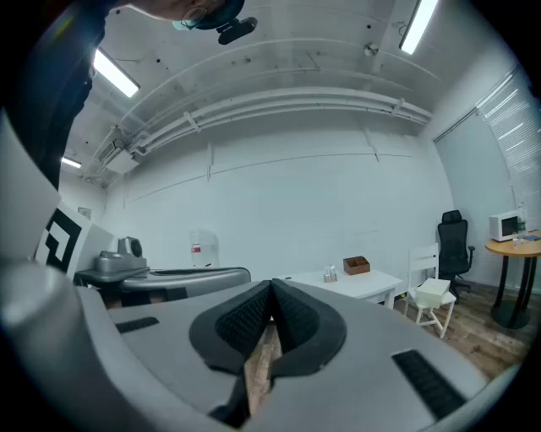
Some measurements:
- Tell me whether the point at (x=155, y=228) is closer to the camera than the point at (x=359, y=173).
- No.
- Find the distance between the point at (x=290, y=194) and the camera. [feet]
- About 5.1 ft.
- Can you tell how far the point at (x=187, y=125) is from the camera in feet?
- About 4.7 ft.
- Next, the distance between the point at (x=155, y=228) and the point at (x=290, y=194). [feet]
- About 7.7 ft.
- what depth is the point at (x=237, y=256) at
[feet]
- About 5.1 ft.
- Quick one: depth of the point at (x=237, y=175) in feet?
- About 5.5 ft.
